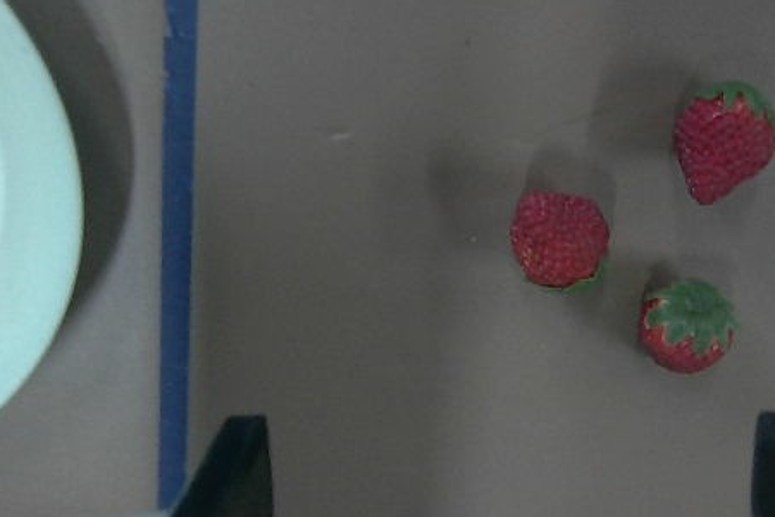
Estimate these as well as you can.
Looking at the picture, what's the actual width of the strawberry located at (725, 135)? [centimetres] 3.2 cm, roughly.
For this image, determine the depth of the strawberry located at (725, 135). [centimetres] Maybe 24.5 cm.
